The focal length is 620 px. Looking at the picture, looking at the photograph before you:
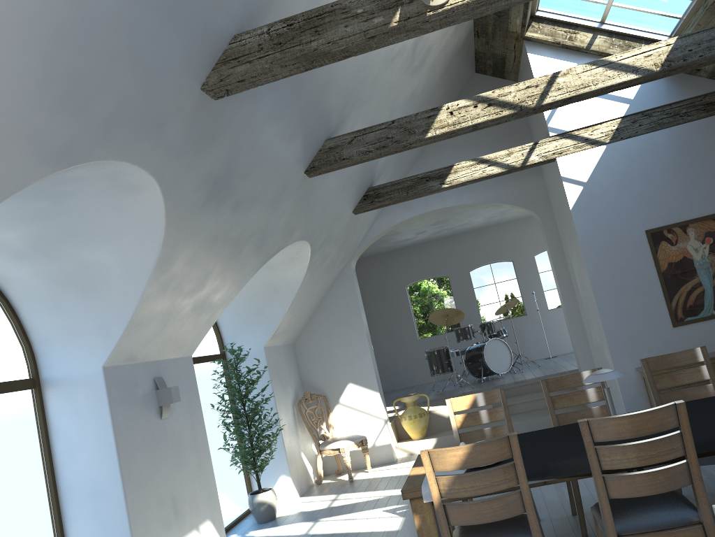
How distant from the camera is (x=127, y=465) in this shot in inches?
168

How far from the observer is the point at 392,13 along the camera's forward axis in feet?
10.4

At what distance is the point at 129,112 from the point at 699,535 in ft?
10.8

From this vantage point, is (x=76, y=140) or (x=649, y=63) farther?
(x=649, y=63)

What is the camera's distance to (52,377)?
4332 mm

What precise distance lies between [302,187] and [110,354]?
2149mm

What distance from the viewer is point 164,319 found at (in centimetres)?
465

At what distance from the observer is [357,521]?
226 inches

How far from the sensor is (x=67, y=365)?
4312mm

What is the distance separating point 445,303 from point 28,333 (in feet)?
32.8

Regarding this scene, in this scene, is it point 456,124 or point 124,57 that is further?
point 456,124

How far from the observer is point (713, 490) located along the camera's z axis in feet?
14.6

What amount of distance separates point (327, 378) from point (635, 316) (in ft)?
12.9

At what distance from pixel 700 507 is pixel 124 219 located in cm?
342

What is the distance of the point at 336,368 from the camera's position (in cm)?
839

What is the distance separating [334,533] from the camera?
5516mm

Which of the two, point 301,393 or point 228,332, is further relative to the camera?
point 301,393

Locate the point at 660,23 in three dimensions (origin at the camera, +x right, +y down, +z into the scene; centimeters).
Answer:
(310, -251, 634)

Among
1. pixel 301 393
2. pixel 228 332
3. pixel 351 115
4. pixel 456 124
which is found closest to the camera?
pixel 456 124

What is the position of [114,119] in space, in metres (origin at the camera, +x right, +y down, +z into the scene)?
(-1.15, -0.70, 2.93)

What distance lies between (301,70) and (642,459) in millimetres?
2589

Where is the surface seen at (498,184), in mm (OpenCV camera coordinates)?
(1861, -1098, 8148)

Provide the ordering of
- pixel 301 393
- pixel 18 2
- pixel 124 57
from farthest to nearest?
pixel 301 393
pixel 124 57
pixel 18 2
